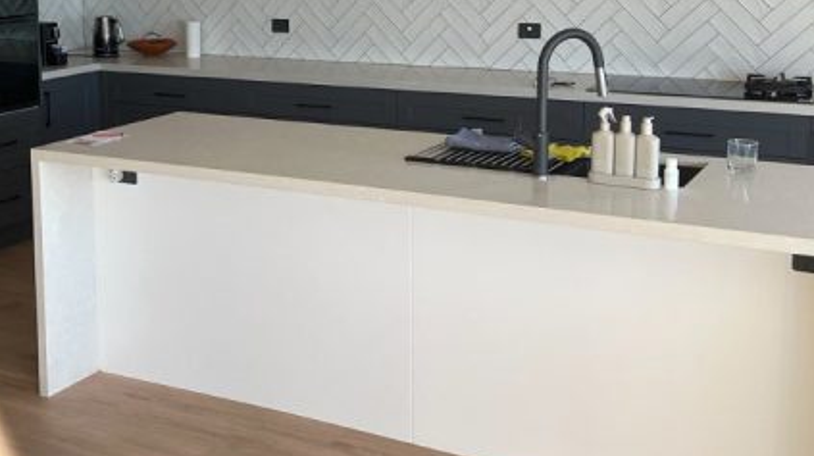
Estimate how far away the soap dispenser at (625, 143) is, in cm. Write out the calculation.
Endpoints: (625, 115), (624, 178)
Real size ≈ 17.1 cm
Size in pixels = sqrt((625 - 624)^2 + (178 - 115)^2) = 63 px
Focal length ≈ 1140 px
Depth = focal length * real size / size in pixels = 1140 * 17.1 / 63 = 309.4 cm
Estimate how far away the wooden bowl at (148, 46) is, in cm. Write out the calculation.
Endpoints: (126, 44), (177, 44)
Real size ≈ 28.4 cm
Size in pixels = 177 - 126 = 51 px
Depth = focal length * real size / size in pixels = 1140 * 28.4 / 51 = 634.8 cm
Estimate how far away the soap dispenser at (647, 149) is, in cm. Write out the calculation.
Endpoints: (647, 116), (647, 183)
Real size ≈ 17.6 cm
Size in pixels = 183 - 116 = 67 px
Depth = focal length * real size / size in pixels = 1140 * 17.6 / 67 = 299.5 cm
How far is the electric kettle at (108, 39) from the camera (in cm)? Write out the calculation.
Endpoints: (108, 15), (108, 58)
Real size ≈ 24.6 cm
Size in pixels = 58 - 15 = 43 px
Depth = focal length * real size / size in pixels = 1140 * 24.6 / 43 = 652.2 cm
